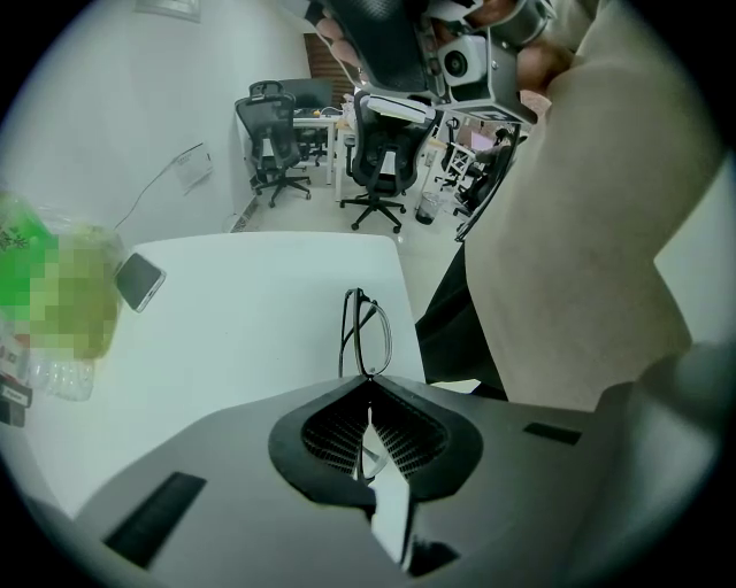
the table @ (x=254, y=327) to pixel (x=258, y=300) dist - 0.034 m.
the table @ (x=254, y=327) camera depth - 0.168 m.
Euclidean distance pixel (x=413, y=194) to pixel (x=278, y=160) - 1.610 m.
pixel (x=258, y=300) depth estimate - 0.185 m.
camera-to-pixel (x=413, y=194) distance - 2.035 m.
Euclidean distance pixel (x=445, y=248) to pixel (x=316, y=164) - 2.187 m.
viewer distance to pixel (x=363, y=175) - 1.105 m.
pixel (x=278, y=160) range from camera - 1.237 m.
